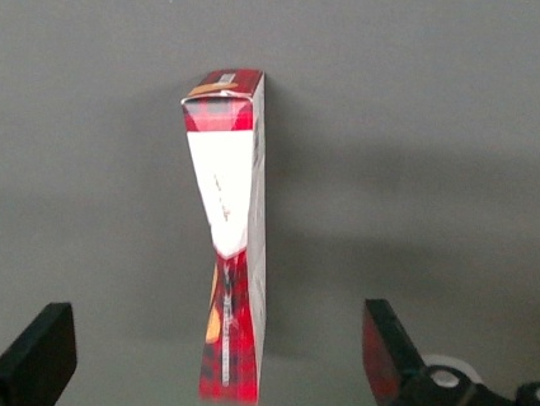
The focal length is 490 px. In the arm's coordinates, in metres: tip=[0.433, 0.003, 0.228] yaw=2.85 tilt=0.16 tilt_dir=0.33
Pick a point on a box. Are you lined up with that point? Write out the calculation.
Box: at (224, 108)
Where the gripper would land: (254, 189)
Offset right in the picture ≈ -0.013 m
Offset up in the picture ≈ 0.049 m
Picture right, in the arm's axes = (cos(yaw), sin(yaw)) = (cos(2.85), sin(2.85)) = (-0.958, 0.287)
Picture up, in the arm's axes = (-sin(yaw), cos(yaw)) = (-0.287, -0.958)
Move = offset right · picture right + offset up · picture up = -0.013 · (-0.958, 0.287) + 0.049 · (-0.287, -0.958) = (-0.002, -0.051) m
New position = tip + move = (0.433, 0.003) + (-0.002, -0.051) = (0.431, -0.048) m
Distance to move = √((-0.002)² + (-0.051)²) = 0.051 m
Lined up (within 0.02 m)? 0.051 ≥ 0.02, so no
